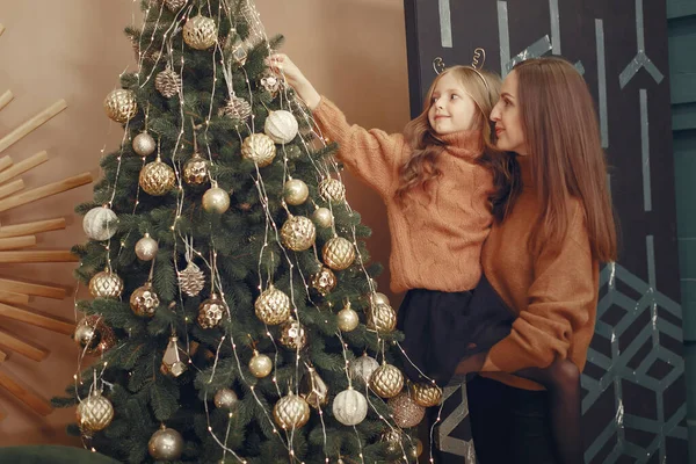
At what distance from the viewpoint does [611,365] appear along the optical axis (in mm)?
2332

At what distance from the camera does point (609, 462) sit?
2.31m

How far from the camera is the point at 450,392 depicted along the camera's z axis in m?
2.12

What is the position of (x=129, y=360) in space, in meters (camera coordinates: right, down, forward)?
(-0.49, 0.29, 1.63)

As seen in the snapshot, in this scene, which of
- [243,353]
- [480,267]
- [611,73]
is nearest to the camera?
[243,353]

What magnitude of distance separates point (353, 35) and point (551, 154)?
99cm

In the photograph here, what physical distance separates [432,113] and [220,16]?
0.63 meters

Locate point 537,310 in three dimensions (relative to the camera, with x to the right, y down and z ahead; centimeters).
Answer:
(48, 20, 183)

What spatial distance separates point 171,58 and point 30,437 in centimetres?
130

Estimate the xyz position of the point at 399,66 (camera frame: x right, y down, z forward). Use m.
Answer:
(0.19, -0.60, 2.62)

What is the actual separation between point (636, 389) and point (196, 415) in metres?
1.48

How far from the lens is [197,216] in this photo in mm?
1646

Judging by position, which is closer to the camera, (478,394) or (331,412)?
(331,412)

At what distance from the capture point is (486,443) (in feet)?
6.69

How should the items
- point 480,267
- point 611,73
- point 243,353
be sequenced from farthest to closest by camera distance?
point 611,73 → point 480,267 → point 243,353

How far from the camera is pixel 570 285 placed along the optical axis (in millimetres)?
1817

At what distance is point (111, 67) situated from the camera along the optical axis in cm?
232

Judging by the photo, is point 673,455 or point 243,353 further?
point 673,455

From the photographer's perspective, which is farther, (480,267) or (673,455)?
(673,455)

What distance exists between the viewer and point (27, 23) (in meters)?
2.20

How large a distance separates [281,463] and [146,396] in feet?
1.12

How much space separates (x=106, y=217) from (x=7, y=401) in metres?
0.91

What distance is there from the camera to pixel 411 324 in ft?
6.52
